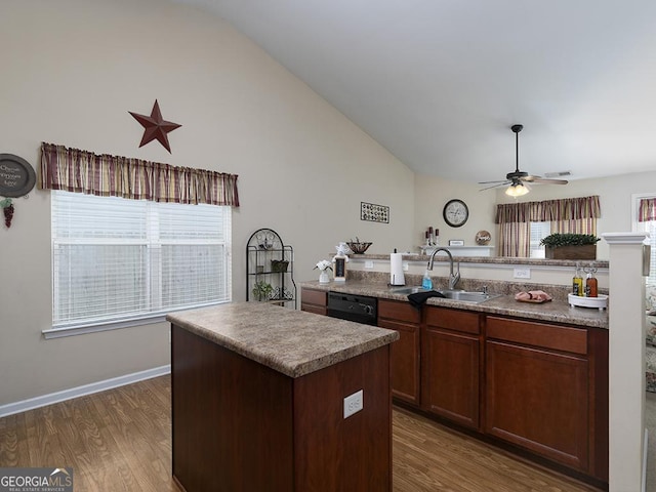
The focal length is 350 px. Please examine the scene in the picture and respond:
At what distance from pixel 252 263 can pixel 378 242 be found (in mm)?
2502

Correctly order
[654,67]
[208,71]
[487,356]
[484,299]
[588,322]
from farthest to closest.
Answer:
1. [208,71]
2. [654,67]
3. [484,299]
4. [487,356]
5. [588,322]

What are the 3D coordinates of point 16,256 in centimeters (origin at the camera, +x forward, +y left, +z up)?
(273, 246, -8)

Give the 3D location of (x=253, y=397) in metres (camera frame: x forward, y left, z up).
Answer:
(1.28, 0.28, -0.56)

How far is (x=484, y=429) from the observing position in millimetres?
2203

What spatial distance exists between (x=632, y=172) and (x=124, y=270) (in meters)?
7.72

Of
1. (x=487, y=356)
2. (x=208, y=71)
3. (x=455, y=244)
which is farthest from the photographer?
(x=455, y=244)

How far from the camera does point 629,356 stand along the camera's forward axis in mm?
1673

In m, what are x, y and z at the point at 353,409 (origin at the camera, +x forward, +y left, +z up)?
(1.29, -0.09, -0.61)

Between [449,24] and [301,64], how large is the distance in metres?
1.96

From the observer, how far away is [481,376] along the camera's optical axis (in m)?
2.20

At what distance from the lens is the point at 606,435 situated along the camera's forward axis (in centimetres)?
177

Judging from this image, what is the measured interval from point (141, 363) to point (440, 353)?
2.84 meters

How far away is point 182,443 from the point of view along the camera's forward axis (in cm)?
179

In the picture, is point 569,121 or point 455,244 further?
point 455,244

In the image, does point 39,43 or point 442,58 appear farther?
point 442,58

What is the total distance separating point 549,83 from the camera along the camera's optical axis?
11.5ft

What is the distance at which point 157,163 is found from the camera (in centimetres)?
344

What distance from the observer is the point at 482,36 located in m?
3.12

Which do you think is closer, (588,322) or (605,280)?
(588,322)

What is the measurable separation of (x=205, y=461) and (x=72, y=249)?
2394mm

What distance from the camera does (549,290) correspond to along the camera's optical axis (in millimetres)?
2383

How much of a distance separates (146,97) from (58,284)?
6.23 ft
